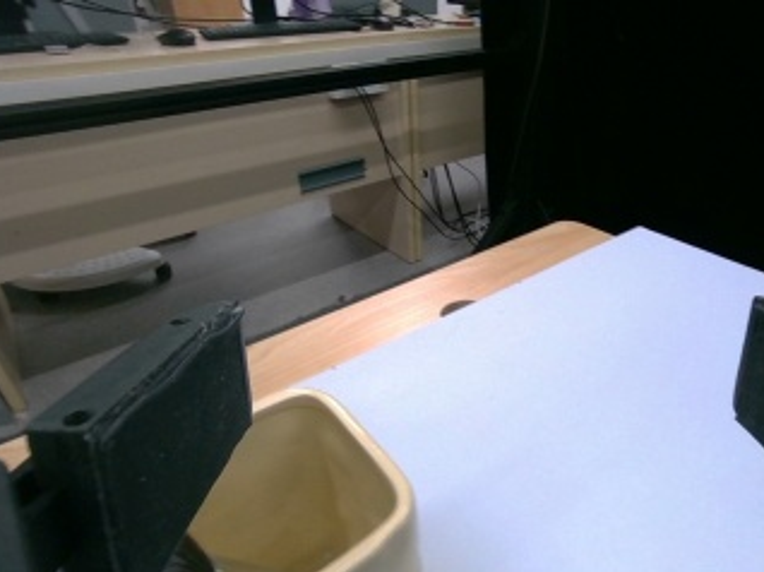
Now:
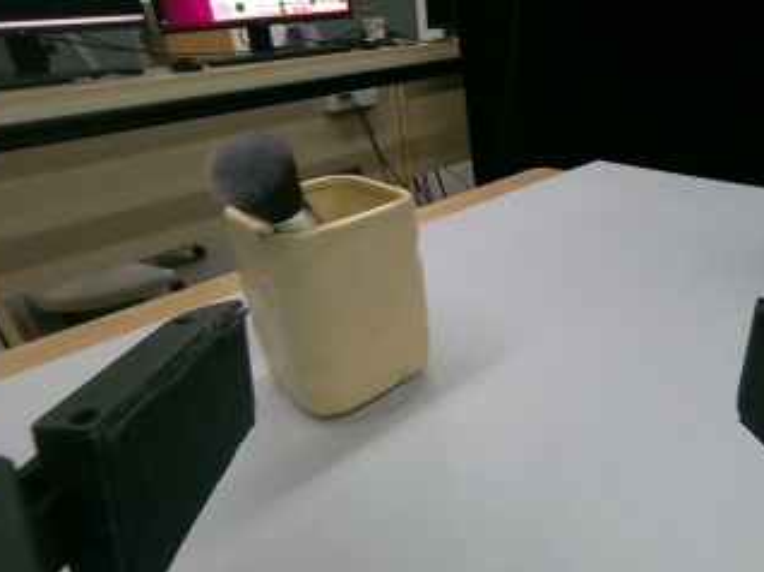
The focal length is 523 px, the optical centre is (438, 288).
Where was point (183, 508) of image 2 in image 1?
on the gripper
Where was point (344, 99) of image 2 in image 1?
[350, 89]
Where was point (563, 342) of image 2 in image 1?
out of view
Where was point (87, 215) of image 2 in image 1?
[60, 203]
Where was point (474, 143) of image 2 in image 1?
[490, 144]
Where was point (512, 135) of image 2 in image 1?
[532, 139]
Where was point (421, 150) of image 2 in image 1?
[432, 142]
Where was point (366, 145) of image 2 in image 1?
[371, 136]
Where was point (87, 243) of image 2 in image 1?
[60, 234]
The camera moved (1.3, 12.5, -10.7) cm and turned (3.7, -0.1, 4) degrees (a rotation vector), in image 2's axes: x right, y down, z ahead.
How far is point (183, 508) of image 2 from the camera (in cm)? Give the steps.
Match in image 1: it moves with the camera, so can't triangulate
Estimated depth: about 7.1 cm
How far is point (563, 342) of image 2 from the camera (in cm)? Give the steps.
Match in image 1: out of view, so can't triangulate
Estimated depth: about 33.8 cm
